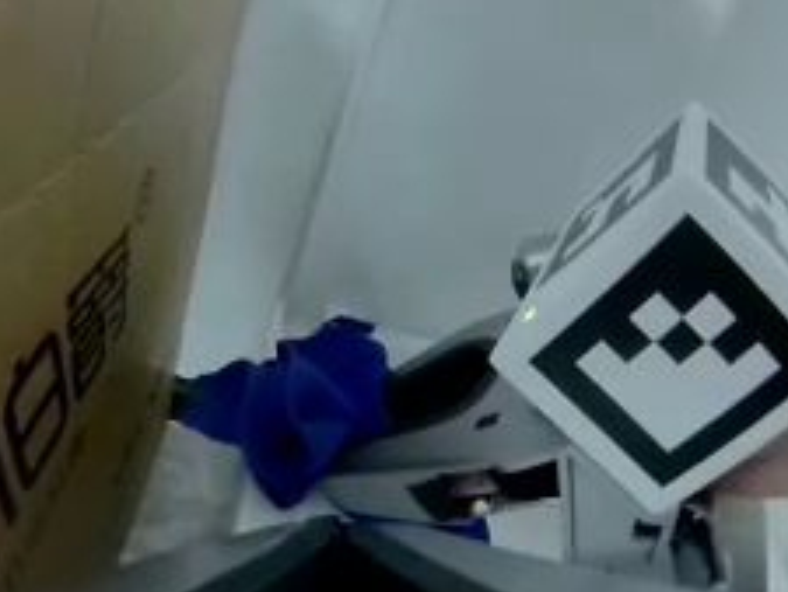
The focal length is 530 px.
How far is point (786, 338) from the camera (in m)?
0.090
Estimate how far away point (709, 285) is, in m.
0.097
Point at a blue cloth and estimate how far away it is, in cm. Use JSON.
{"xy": [295, 411], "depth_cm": 20.5}
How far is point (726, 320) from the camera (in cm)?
9.7
